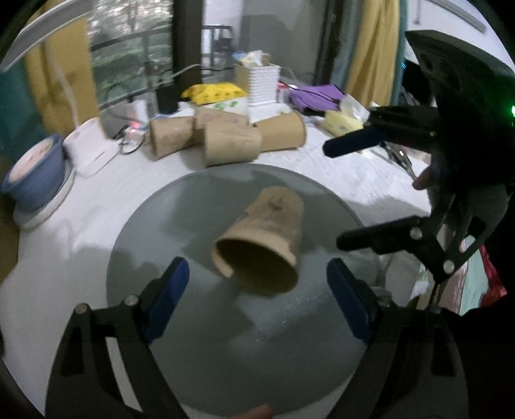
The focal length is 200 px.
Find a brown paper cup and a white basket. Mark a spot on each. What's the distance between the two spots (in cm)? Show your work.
Brown paper cup: at (258, 252), depth ≈ 19.2 cm
White basket: at (258, 82), depth ≈ 44.3 cm
Gap in the image plane ≈ 37.4 cm
Depth gap = 44.3 - 19.2 = 25.1 cm
Total distance = √(gap in the image plane² + depth gap²) = √(37.4² + 25.1²) = 45.0 cm
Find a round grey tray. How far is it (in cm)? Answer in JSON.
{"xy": [233, 351], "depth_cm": 13.4}
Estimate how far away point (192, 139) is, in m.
0.317
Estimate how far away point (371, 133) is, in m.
0.136
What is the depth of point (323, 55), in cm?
80.9
